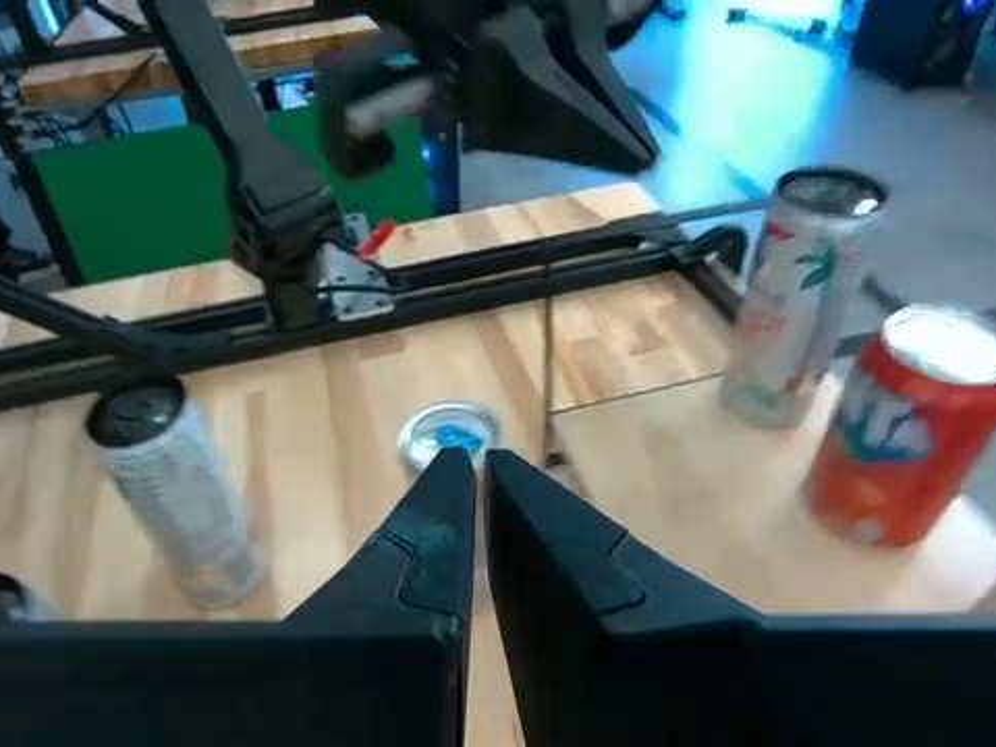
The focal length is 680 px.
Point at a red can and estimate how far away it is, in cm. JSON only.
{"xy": [930, 401], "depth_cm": 29.8}
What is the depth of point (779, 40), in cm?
356.1
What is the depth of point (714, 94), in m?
3.116
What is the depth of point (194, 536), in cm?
38.2
